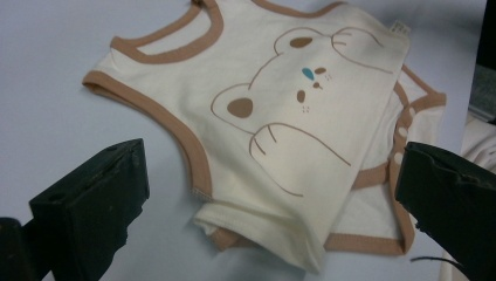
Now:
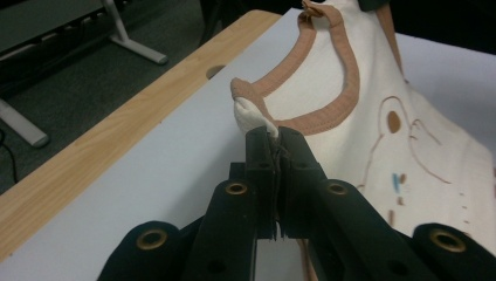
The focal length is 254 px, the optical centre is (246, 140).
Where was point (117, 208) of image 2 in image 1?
out of view
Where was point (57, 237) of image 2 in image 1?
out of view
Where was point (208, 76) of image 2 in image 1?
out of view
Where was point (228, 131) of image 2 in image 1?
out of view
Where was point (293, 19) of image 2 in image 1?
out of view
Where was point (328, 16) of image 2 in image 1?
out of view
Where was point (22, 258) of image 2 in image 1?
out of view
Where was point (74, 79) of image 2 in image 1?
out of view
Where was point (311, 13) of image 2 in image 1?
out of view
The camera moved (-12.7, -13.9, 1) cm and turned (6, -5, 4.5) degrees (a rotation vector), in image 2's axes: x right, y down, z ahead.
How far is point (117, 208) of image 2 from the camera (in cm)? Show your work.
Same point in image 1: out of view, so can't triangulate
Depth ≈ 26.1 cm
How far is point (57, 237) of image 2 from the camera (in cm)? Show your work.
Same point in image 1: out of view, so can't triangulate
Depth ≈ 24.4 cm
